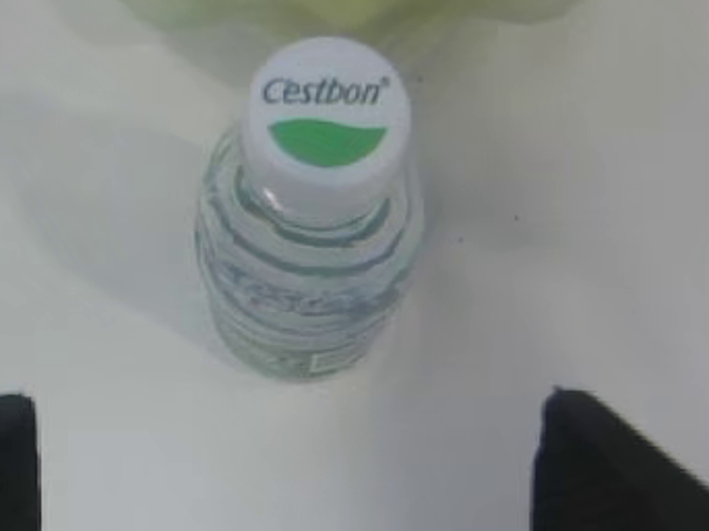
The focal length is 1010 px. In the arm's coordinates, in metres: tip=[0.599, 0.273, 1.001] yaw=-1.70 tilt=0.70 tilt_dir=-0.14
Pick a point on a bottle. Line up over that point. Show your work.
Bottle: at (311, 205)
Spot straight below the gripper: (265, 520)
Gap right in the image ≈ 0.006 m
Gap up in the image ≈ 0.051 m
Image right, in the arm's axes = (cos(yaw), sin(yaw)) = (cos(-1.70), sin(-1.70)) = (-0.129, -0.992)
Image up, in the arm's axes = (-sin(yaw), cos(yaw)) = (0.992, -0.129)
Move = gap right × image right + gap up × image up = 0.006 × (-0.129, -0.992) + 0.051 × (0.992, -0.129) = (0.050, -0.013) m
New position = tip + move = (0.599, 0.273) + (0.050, -0.013) = (0.649, 0.260) m
Length of the move = √(0.050² + (-0.013)²) = 0.052 m
Lined up to begin with (within 0.02 m)? 0.052 ≥ 0.02, so no
